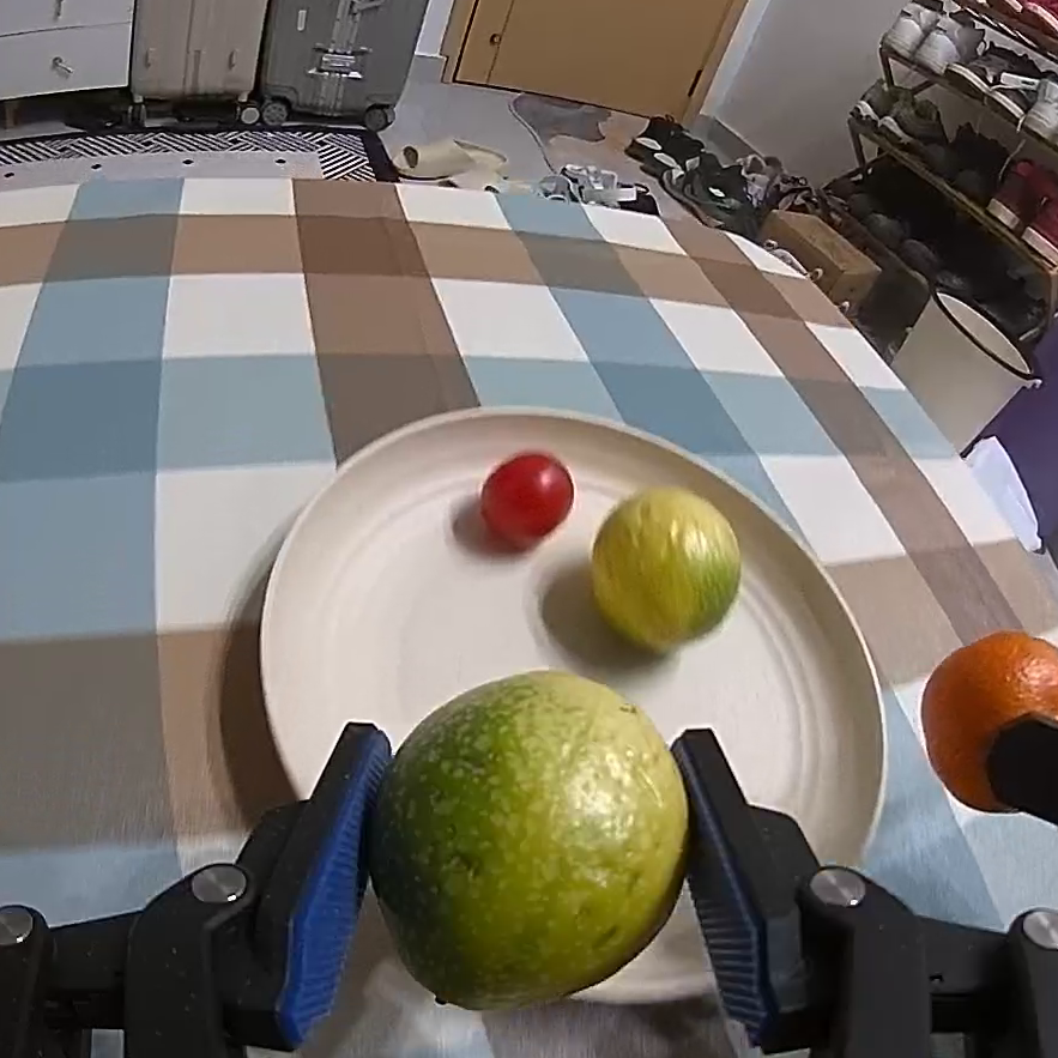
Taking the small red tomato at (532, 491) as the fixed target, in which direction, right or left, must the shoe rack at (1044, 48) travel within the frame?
left
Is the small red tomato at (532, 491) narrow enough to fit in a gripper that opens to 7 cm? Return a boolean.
True
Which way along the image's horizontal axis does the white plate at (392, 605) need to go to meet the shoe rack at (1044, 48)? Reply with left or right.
right
